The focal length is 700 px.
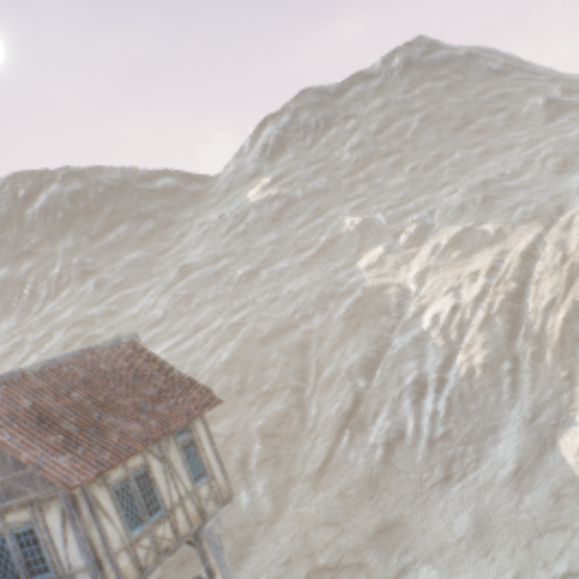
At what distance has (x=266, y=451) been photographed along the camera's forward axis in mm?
46028

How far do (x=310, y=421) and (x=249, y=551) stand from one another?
10861mm

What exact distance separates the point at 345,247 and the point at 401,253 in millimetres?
10249

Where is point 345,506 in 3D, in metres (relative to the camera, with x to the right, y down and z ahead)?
(3.34, 12.13, 38.87)

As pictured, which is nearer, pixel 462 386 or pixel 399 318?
pixel 462 386

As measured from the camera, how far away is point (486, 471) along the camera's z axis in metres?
35.7

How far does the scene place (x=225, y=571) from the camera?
21722mm

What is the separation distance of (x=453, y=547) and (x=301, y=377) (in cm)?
2271

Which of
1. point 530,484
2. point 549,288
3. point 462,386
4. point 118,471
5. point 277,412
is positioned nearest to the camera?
point 118,471

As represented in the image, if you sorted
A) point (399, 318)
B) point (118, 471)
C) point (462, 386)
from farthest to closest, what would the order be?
point (399, 318) → point (462, 386) → point (118, 471)

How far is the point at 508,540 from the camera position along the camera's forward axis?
30.5 metres

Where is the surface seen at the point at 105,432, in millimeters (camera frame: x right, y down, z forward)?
(-4589, 3752, 19380)

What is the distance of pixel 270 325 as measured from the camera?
62729 millimetres

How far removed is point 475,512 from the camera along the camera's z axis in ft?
110

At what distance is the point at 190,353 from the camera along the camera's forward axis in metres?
65.6

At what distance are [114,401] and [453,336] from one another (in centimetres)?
3113

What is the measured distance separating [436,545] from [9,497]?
2181 cm

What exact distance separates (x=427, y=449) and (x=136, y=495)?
2371 centimetres

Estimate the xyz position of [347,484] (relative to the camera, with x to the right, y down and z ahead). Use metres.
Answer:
(3.60, 11.34, 40.38)

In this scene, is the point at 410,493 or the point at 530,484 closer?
the point at 530,484

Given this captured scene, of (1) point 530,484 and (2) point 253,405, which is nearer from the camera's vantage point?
(1) point 530,484

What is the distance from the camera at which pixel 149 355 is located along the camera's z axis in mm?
24371

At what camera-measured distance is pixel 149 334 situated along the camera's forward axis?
77.7 metres
